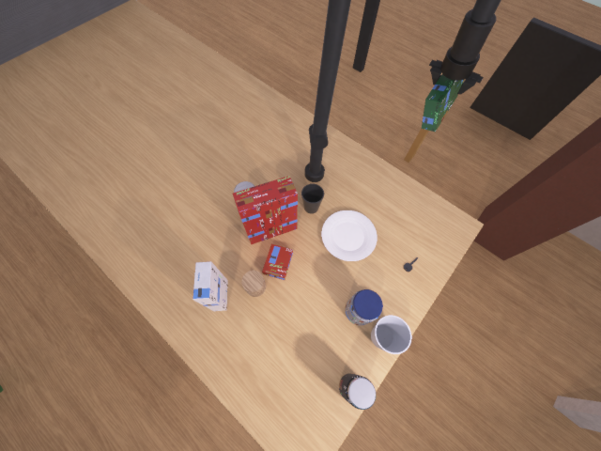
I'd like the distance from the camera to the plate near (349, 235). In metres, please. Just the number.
0.905

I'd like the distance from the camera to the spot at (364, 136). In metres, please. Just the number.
2.278

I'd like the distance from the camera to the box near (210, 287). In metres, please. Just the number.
0.658

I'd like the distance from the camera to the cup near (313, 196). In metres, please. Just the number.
0.934

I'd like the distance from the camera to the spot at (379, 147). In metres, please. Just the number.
2.233

